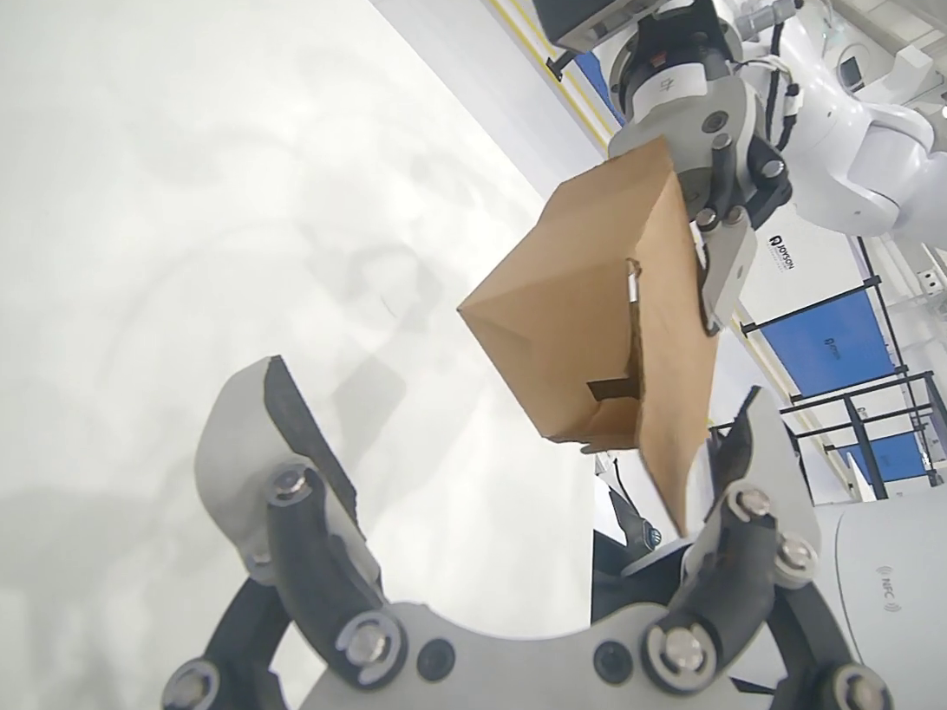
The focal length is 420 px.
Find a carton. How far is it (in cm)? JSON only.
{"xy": [585, 312], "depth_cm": 14.0}
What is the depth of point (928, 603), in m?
0.312
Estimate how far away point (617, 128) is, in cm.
296.1
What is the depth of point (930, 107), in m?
4.325
